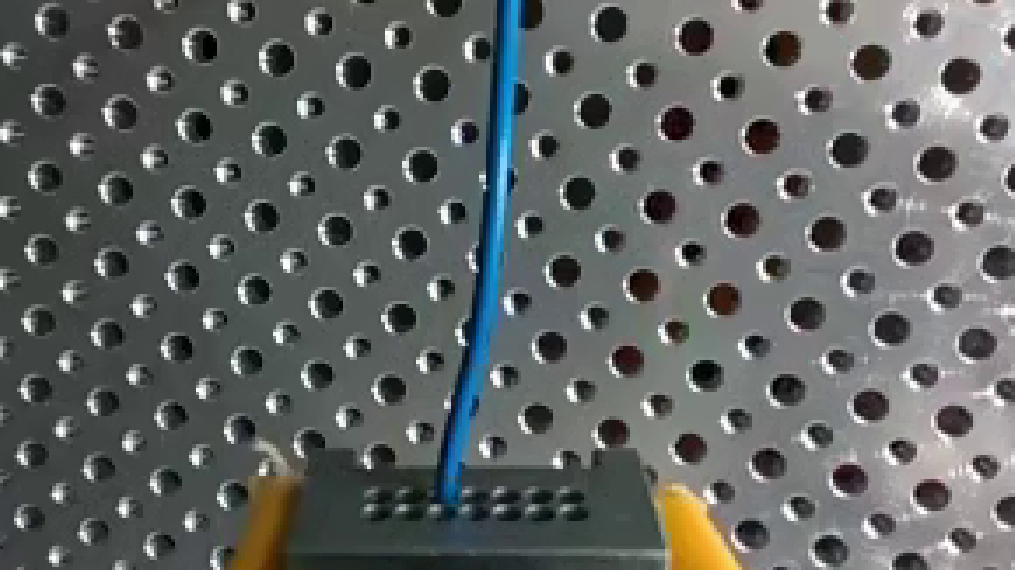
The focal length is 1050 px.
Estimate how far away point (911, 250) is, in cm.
25.6
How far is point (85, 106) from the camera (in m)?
0.275
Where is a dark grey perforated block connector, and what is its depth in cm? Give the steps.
Location: (544, 550)
Edges: (292, 538), (663, 538)
Size in pixels = 663 - 292 = 371 px
Actual size: about 4.0 cm
Distance = focal length * actual size / size in pixels = 1050 * 4.0 / 371 = 11.3 cm
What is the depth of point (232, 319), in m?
0.284
